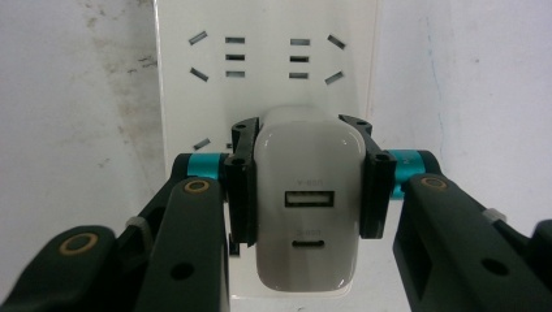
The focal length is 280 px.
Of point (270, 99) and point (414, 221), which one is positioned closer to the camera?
point (414, 221)

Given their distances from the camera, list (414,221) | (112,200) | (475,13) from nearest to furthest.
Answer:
1. (414,221)
2. (475,13)
3. (112,200)

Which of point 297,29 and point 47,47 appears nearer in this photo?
point 297,29

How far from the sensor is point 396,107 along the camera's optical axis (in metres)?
0.145

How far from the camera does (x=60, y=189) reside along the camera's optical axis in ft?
0.502

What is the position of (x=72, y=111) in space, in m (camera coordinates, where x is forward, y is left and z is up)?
(0.143, 0.104, 0.023)

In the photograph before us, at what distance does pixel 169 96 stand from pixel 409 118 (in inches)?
4.61

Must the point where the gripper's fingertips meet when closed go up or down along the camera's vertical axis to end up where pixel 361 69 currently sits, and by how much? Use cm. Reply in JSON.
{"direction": "up", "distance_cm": 4.1}

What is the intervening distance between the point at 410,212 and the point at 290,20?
0.263 feet

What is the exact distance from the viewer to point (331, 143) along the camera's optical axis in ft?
0.271

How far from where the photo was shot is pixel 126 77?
0.139 metres

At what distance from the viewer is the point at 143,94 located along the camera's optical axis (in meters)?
0.142

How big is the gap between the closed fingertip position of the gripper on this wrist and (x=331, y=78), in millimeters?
40

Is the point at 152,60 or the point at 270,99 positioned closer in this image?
the point at 270,99

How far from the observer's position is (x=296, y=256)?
3.63 inches

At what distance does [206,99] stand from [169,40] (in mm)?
26

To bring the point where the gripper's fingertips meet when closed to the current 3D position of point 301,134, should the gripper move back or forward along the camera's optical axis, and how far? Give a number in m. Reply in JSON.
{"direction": "back", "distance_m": 0.030}

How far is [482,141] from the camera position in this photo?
0.150m

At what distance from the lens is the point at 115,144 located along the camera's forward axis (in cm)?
14.8

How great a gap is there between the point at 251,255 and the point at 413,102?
11.0 cm

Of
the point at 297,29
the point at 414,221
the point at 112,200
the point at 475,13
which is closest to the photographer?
the point at 414,221

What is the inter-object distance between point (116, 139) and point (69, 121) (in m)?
0.025

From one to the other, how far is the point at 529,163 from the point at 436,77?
2.88 inches

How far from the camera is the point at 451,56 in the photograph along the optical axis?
0.140 meters

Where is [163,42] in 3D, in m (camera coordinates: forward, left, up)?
(0.109, 0.043, 0.044)

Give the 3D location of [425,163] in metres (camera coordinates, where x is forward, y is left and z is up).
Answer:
(0.089, -0.047, -0.002)

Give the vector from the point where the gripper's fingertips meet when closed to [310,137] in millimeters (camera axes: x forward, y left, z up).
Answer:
(-30, -1, 12)
